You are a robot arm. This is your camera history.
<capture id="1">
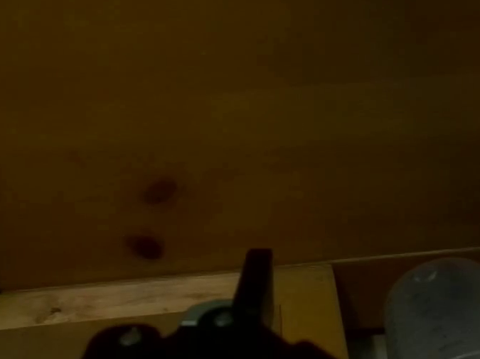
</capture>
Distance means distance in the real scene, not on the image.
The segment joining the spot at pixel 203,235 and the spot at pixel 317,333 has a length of 4.6 inches.
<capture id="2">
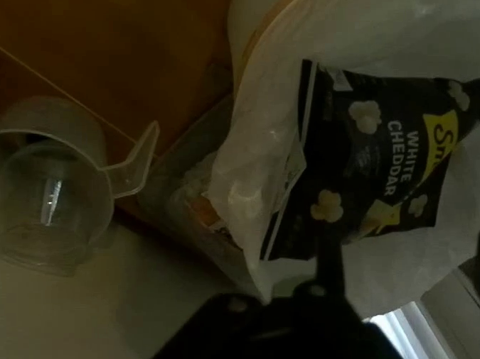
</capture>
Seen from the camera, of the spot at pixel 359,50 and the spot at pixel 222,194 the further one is the spot at pixel 222,194.
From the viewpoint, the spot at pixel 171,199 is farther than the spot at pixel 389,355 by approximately 19.4 inches.
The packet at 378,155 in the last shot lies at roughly 10.9 inches from the camera.
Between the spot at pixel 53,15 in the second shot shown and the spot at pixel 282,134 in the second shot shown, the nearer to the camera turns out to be the spot at pixel 282,134 in the second shot shown.
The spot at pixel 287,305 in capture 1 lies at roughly 14.9 inches from the camera.
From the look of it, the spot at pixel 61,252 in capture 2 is 20.0 inches from the camera.
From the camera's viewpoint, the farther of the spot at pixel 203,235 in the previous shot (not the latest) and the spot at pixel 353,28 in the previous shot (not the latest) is the spot at pixel 203,235 in the previous shot (not the latest).
